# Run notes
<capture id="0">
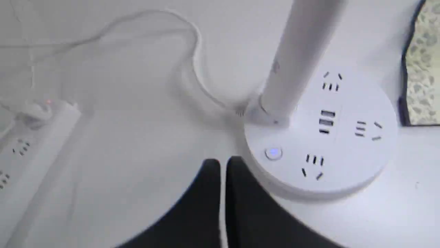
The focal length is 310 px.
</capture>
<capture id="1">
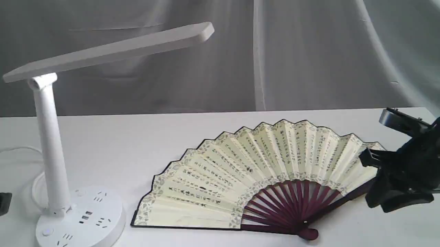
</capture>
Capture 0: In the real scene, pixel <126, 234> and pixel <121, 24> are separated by 32.1 cm, point to point.
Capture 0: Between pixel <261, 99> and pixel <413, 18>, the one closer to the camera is pixel <261, 99>.
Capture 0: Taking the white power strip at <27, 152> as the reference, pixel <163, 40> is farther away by 8.4 cm.
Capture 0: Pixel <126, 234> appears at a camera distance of 33.4 cm.
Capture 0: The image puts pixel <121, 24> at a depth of 50.2 cm.
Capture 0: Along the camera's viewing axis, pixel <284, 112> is 27.6 cm out.
